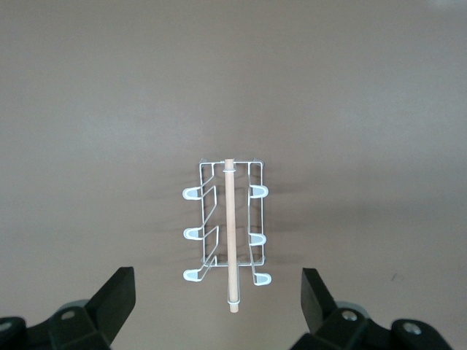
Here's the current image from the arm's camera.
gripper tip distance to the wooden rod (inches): 11
